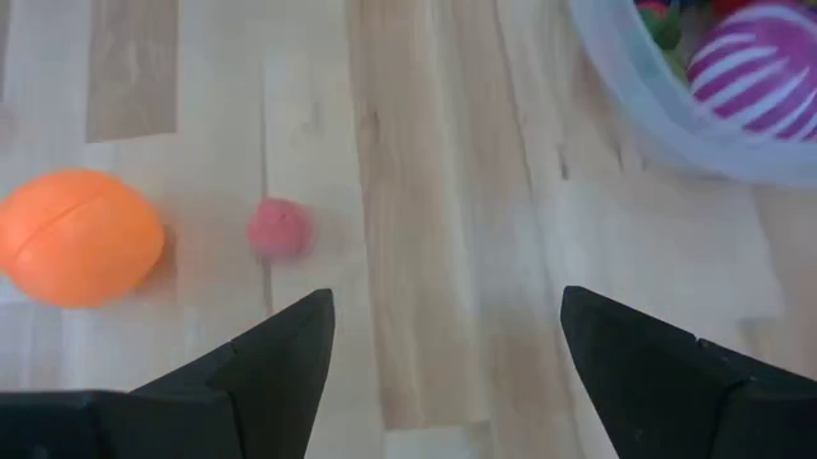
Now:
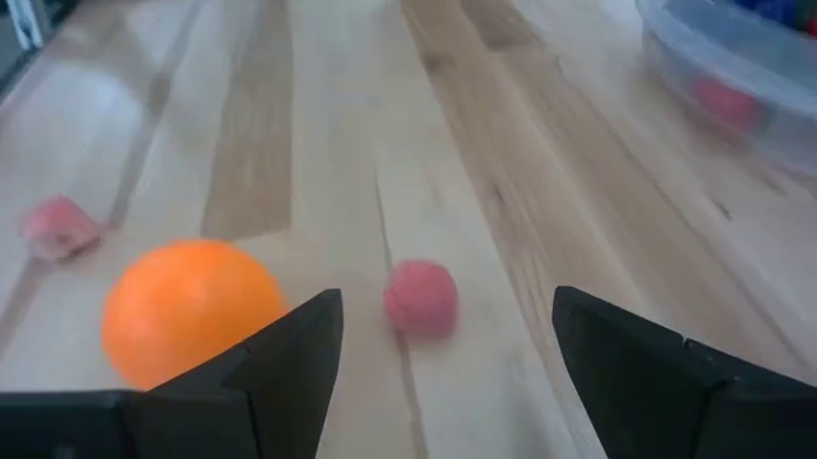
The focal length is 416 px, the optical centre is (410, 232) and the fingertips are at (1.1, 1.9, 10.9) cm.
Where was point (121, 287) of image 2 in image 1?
[9, 211]
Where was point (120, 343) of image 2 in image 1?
[11, 269]
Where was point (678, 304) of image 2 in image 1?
[489, 253]
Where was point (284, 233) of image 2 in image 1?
[165, 138]
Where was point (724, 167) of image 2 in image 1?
[587, 122]
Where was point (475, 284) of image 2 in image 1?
[335, 212]
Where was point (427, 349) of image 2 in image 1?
[285, 266]
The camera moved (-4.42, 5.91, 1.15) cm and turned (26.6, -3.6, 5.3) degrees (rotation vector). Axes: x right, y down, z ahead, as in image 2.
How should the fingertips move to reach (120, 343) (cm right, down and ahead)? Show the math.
Match in image 1: (11, 269)
Lens distortion: small
Without the rotation = (11, 269) rotated by (-26.6, 3.6, -5.3) degrees = (6, 523)
Shift in y = 523 − 343 = 180 px
Pixels from centre = 523 − 232 = 291 px
Depth = (focal length × move down − pixels from centre × move ahead) / shift = (416 × 5.91 − 291 × 1.15) / 180 = (2458.56 − 334.65) / 180 = 2123.91 / 180 = 11.8 cm
Right of the camera = (x − centre x) × depth / focal length = (120 − 410) × 11.8 / 416 = -8.2 cm
Down from the camera = (y − centre y) × depth / focal length = (343 − 232) × 11.8 / 416 = 3.1 cm
From the fingertips = (right, down, depth) − fingertips = (-8.2, 3.1, 11.8) − (1.1, 1.9, 10.9) = (-9.3, 1.2, 0.9) cm
Between the fingers? no
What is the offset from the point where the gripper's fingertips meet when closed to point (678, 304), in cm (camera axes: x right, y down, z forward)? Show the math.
Match in image 1: (489, 253)
Lens distortion: small
Without the rotation = (489, 253) rotated by (-26.6, 3.6, -5.3) degrees = (542, 458)
Shift in y = 458 − 304 = 154 px
Pixels from centre = 458 − 232 = 226 px
Depth = (focal length × move down − pixels from centre × move ahead) / shift = (416 × 5.91 − 226 × 1.15) / 154 = (2458.56 − 259.9) / 154 = 2198.66 / 154 = 14.3 cm
Right of the camera = (x − centre x) × depth / focal length = (678 − 410) × 14.3 / 416 = 9.2 cm
Down from the camera = (y − centre y) × depth / focal length = (304 − 232) × 14.3 / 416 = 2.5 cm
From the fingertips = (right, down, depth) − fingertips = (9.2, 2.5, 14.3) − (1.1, 1.9, 10.9) = (8.1, 0.6, 3.4) cm
Between the fingers? no
